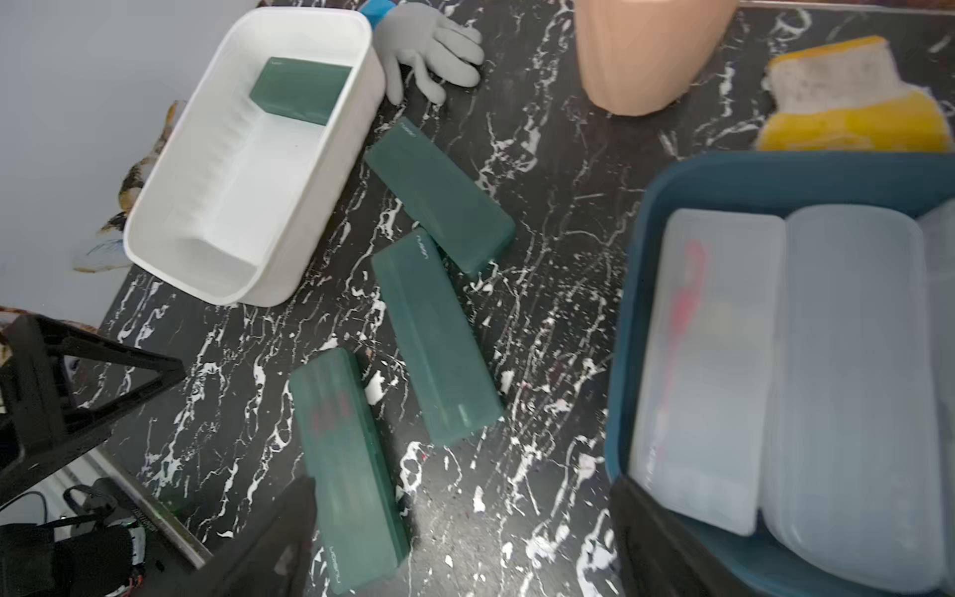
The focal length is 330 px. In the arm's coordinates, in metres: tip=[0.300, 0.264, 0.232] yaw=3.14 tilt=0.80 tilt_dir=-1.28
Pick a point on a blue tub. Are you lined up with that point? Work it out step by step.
Blue tub: pixel (724, 175)
Where the gripper would land, going straight down: (535, 437)
Error right in the picture ≈ 0.150 m
Error up in the picture ≈ 0.172 m
Picture right, in the arm's axes = (cos(yaw), sin(yaw)) = (cos(3.14), sin(3.14)) = (-1.000, 0.002)
Picture up, in the arm's axes = (-sin(yaw), cos(yaw)) = (-0.002, -1.000)
Move = error right * picture right + error up * picture up = 0.150 * (-1.000, 0.002) + 0.172 * (-0.002, -1.000) = (-0.150, -0.172) m
Target = tip + move = (0.300, 0.264) + (-0.150, -0.172) = (0.150, 0.092) m
Distance to move = sqrt((-0.150)^2 + (-0.172)^2) = 0.228 m
Lined up (within 0.02 m)? 0.228 >= 0.02, so no
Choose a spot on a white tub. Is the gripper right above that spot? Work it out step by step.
White tub: pixel (319, 207)
Where the gripper would land, going straight down: (535, 437)
Error right in the picture ≈ -0.224 m
Error up in the picture ≈ 0.227 m
Picture right, in the arm's axes = (cos(yaw), sin(yaw)) = (cos(3.14), sin(3.14)) = (-1.000, 0.002)
Picture up, in the arm's axes = (-sin(yaw), cos(yaw)) = (-0.002, -1.000)
Move = error right * picture right + error up * picture up = -0.224 * (-1.000, 0.002) + 0.227 * (-0.002, -1.000) = (0.224, -0.227) m
Target = tip + move = (0.300, 0.264) + (0.224, -0.227) = (0.524, 0.037) m
Distance to move = sqrt(0.224^2 + (-0.227)^2) = 0.319 m
Lined up (within 0.02 m)? 0.319 >= 0.02, so no
